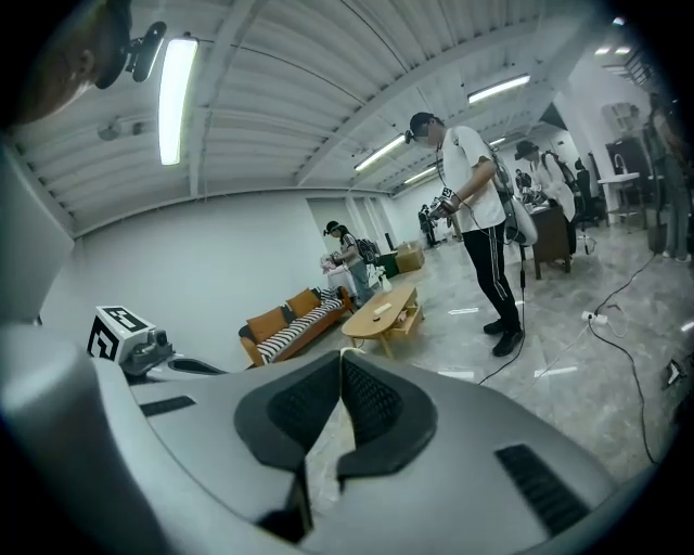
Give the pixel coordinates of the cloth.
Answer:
(322, 440)

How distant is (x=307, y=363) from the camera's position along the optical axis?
9.2 centimetres

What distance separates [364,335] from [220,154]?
2734 mm

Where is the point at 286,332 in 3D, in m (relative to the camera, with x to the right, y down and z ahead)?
(-0.747, 0.802, 2.040)

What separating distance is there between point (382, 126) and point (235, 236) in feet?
10.16

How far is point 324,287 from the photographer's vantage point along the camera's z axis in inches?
126.28

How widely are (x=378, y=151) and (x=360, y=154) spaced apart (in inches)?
24.97

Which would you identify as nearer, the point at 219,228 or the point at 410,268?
the point at 219,228

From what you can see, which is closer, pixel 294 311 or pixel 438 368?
pixel 438 368

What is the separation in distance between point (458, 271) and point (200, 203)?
4387mm

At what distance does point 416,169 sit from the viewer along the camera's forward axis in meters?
4.54

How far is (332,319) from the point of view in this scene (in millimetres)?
2427

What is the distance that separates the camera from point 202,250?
1.89 metres

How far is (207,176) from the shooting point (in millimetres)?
1778

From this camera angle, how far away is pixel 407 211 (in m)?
5.40

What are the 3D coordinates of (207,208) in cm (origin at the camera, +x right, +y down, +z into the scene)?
(-207.4, -97.1, 199.6)

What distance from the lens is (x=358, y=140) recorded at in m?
2.52

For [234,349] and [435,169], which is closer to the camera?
[234,349]
